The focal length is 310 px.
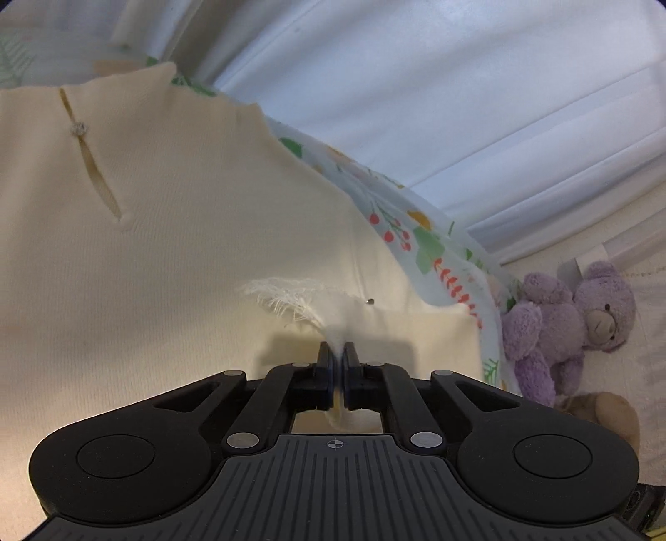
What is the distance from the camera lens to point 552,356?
0.507m

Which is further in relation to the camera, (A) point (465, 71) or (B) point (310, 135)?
(B) point (310, 135)

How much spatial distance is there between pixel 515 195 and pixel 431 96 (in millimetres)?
279

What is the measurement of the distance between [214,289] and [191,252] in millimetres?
26

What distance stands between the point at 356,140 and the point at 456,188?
0.668 feet

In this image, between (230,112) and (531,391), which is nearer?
(230,112)

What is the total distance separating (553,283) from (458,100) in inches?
16.43

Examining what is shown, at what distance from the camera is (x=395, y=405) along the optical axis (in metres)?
0.076

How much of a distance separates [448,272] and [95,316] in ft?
1.330

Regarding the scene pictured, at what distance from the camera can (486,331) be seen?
1.406ft

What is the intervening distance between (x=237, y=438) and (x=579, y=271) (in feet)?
2.430

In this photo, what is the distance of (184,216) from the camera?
17.2cm

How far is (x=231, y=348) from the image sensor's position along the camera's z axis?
0.162 metres

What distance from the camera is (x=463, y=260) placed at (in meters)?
0.471

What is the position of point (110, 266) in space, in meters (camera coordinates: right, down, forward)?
(-0.114, -0.005, 0.129)

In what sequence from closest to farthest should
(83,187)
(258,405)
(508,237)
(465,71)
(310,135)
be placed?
(258,405) → (83,187) → (465,71) → (310,135) → (508,237)

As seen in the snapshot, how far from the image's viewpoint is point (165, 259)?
0.502 feet

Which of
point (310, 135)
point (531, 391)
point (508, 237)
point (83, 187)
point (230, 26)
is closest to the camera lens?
point (83, 187)

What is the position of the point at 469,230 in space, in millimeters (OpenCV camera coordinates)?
(278, -95, 604)

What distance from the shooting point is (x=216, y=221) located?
7.39 inches

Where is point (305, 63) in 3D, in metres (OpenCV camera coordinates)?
(-0.031, -0.219, 0.266)

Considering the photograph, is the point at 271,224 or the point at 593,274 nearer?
the point at 271,224

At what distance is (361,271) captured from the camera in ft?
0.912
